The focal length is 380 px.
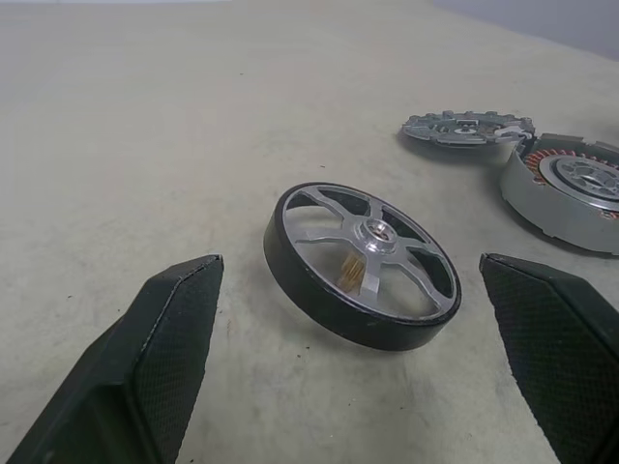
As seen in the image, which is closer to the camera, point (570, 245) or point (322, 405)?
point (322, 405)

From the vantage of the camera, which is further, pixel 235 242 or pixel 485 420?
pixel 235 242

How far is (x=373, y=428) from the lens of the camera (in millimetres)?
110

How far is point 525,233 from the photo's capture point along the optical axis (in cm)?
19.3

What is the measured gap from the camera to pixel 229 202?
180mm

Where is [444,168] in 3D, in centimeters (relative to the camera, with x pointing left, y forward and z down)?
(-8.2, 22.9, -4.0)

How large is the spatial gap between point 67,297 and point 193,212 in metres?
0.061

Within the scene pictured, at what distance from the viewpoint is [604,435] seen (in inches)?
2.46

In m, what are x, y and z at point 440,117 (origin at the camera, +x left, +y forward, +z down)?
(-0.092, 0.265, -0.082)

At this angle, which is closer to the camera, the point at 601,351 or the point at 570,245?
the point at 601,351

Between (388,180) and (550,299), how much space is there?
14.8 centimetres

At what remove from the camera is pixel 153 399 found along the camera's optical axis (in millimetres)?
62

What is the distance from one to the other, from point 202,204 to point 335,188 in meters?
0.061

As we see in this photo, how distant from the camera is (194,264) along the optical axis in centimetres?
9.1

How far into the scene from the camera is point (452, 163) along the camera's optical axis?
23.5 centimetres

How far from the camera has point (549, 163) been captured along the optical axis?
0.211m

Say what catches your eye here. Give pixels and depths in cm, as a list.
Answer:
- rotor [364, 263]: 12.8 cm

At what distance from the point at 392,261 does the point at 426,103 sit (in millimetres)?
215
